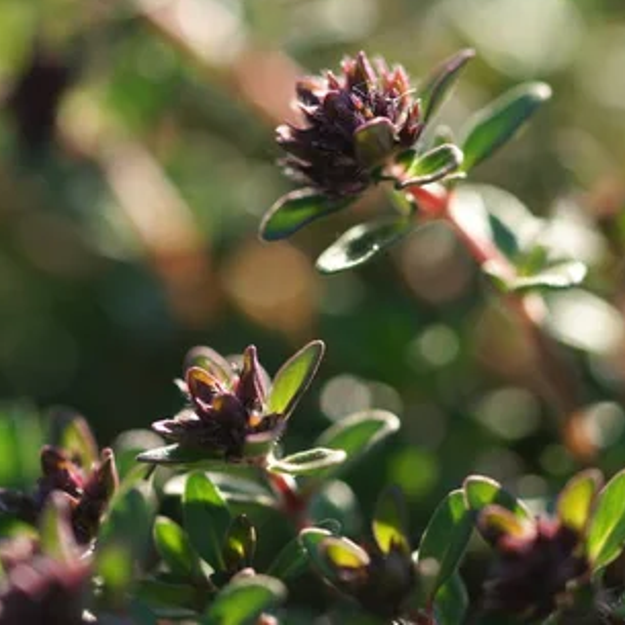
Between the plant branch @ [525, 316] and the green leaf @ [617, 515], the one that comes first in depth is the green leaf.
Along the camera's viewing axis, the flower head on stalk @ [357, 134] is 14.7 centimeters out.
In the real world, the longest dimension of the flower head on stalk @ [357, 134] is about 2.1 centimeters.
